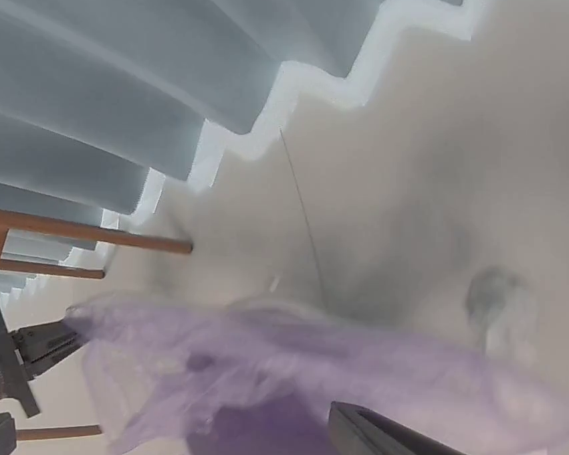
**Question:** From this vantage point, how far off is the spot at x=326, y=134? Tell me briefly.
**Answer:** Maybe 60.0 centimeters.

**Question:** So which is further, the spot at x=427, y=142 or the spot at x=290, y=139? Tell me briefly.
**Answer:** the spot at x=290, y=139

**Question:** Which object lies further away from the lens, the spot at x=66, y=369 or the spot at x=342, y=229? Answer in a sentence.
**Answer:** The spot at x=66, y=369 is further away.

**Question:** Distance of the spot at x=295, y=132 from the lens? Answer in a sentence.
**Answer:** It's roughly 63.5 centimeters from the lens.

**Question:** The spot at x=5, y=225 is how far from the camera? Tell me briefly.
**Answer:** Estimated at 38.8 centimeters.

